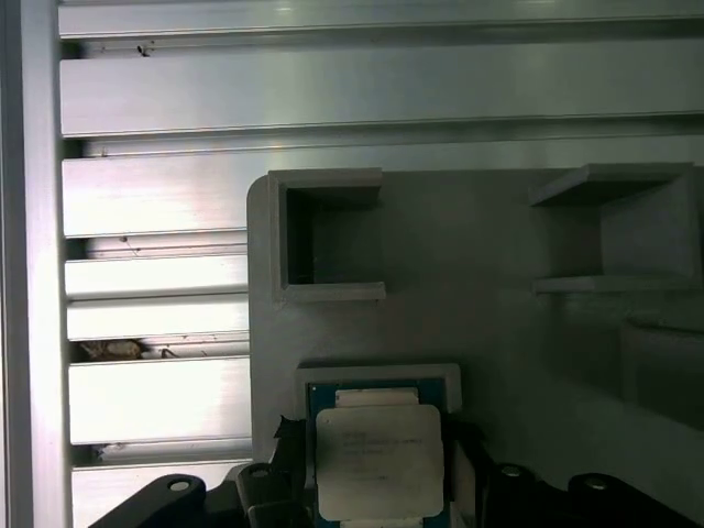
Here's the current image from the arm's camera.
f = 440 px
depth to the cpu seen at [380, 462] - 14.6 cm.
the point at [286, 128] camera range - 17.2 cm.
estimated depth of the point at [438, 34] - 17.5 cm.
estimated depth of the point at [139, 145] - 17.2 cm.
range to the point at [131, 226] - 16.9 cm.
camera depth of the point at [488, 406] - 16.3 cm.
